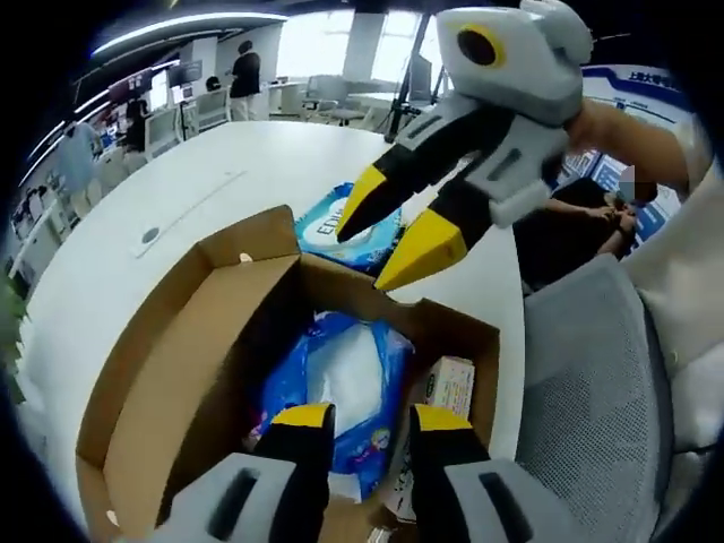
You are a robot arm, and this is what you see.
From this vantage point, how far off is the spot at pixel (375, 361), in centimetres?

16.1 cm

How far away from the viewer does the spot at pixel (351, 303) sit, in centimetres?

17.4 cm

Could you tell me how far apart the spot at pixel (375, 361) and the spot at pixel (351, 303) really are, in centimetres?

4.5 cm

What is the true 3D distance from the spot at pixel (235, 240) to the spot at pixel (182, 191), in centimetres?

36.0 cm

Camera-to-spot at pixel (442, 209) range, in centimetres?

10.0 cm

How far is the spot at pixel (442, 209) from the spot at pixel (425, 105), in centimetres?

97.2 cm

